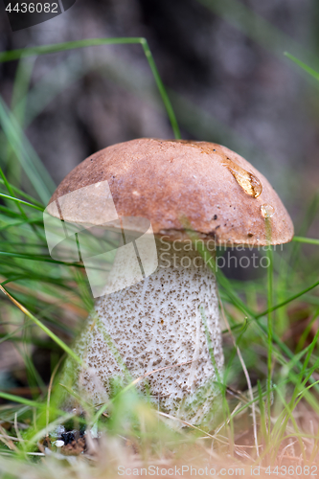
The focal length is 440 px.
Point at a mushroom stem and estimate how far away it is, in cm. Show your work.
Position in the image: (159, 336)
Opposite edges: (140, 388), (192, 246)
Size in the image = sqrt((192 - 140)**2 + (388 - 246)**2) = 151 px
Real size ~ 6.1 cm
Distance from the camera = focal length * real size / size in the image = 440 * 6.1 / 151 = 17.8 cm
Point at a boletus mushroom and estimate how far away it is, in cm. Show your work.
Position in the image: (179, 272)
Opposite edges: (150, 395), (185, 142)
Size in the image = sqrt((185 - 150)**2 + (395 - 142)**2) = 255 px
Real size ~ 10.0 cm
Distance from the camera = focal length * real size / size in the image = 440 * 10.0 / 255 = 17.3 cm
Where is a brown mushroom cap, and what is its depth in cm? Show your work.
Position in the image: (183, 192)
Opposite edges: (74, 169), (288, 215)
Size in the image = sqrt((288 - 74)**2 + (215 - 169)**2) = 219 px
Real size ~ 7.7 cm
Distance from the camera = focal length * real size / size in the image = 440 * 7.7 / 219 = 15.5 cm
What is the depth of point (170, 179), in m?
0.153
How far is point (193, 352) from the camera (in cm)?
17.8
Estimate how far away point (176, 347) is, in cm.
17.6
